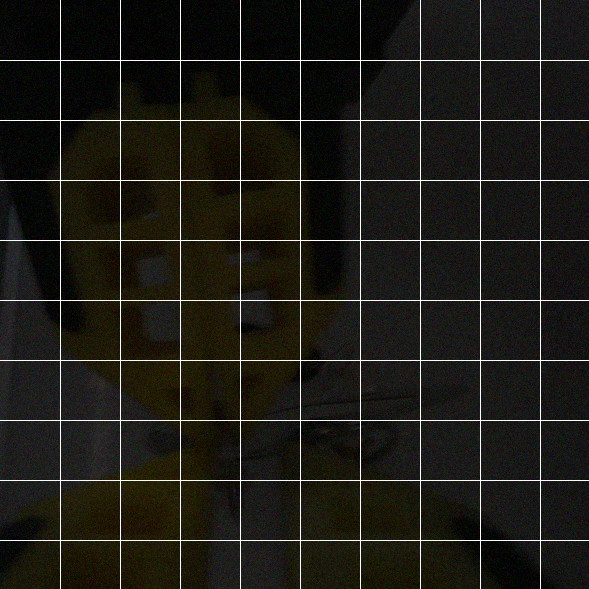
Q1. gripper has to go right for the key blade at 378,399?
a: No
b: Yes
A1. b

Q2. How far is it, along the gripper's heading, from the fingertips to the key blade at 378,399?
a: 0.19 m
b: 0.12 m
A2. b

